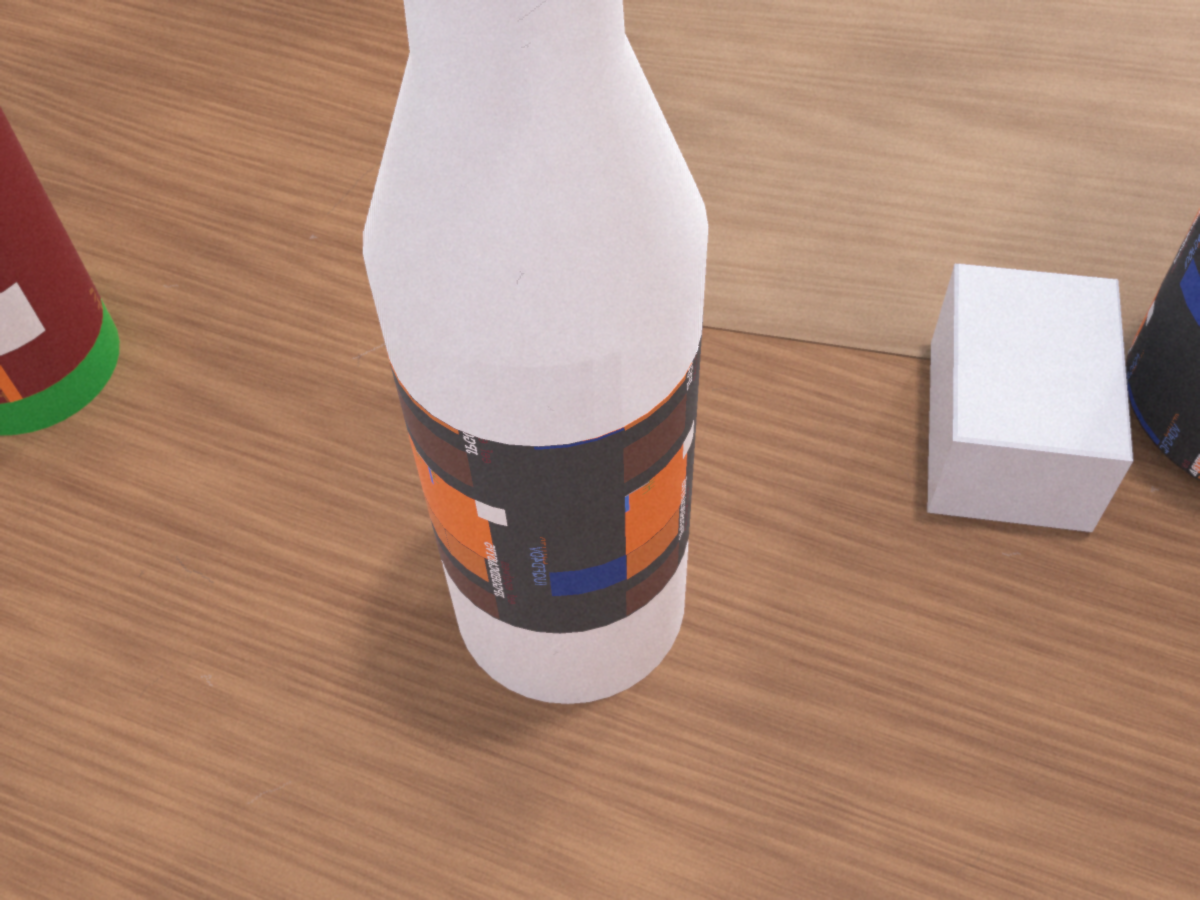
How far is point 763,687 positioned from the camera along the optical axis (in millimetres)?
326

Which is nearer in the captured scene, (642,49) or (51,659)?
(51,659)

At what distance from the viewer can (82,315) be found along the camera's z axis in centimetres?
36.5

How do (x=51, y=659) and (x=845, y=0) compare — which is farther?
(x=845, y=0)

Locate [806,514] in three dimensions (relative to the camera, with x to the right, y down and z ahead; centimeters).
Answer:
(5.6, 1.7, 35.3)

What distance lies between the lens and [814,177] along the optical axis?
1.386 feet

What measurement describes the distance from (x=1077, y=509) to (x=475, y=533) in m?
0.17

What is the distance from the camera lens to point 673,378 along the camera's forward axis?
23.3cm

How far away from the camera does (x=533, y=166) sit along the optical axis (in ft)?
0.62

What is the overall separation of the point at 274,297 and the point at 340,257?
0.03 meters

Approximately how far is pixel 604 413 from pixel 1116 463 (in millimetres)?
157

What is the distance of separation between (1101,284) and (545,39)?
22.3cm

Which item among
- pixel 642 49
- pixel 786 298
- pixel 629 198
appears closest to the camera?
pixel 629 198

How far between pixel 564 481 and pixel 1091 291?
18.0cm

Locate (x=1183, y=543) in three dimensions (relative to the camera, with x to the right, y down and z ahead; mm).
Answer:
(155, 25, 346)

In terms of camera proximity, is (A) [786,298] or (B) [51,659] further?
(A) [786,298]

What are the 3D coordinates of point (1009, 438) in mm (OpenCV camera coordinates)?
(101, -3, 321)

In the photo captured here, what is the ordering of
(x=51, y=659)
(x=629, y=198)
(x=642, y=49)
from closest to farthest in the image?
(x=629, y=198) → (x=51, y=659) → (x=642, y=49)

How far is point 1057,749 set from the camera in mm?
315

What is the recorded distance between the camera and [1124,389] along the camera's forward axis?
0.33m

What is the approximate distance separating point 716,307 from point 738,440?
48 mm

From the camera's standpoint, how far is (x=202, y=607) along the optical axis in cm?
34.2

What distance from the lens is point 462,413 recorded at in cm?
22.6
